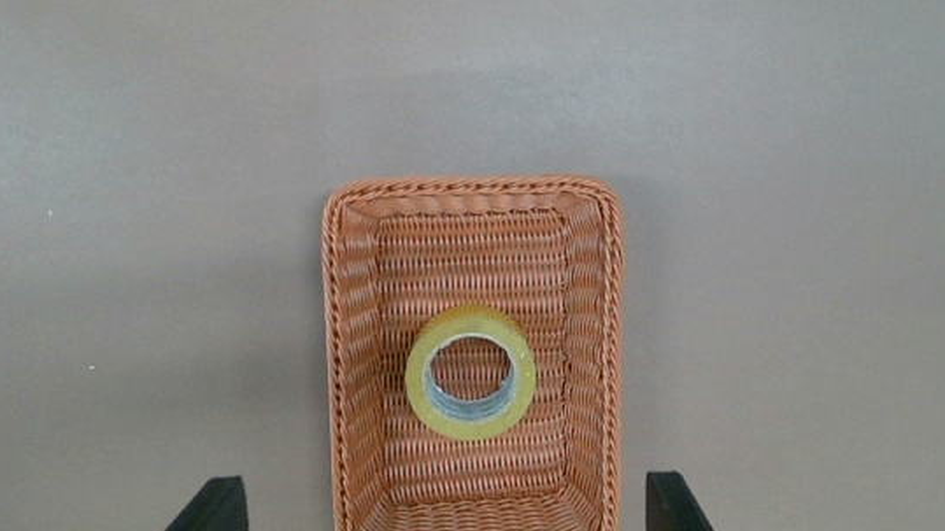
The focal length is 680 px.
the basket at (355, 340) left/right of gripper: Left
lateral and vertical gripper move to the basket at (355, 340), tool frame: Left: 10.2 centimeters, then down: 7.4 centimeters
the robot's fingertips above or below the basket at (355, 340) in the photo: Below
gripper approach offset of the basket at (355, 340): 40.9 centimeters
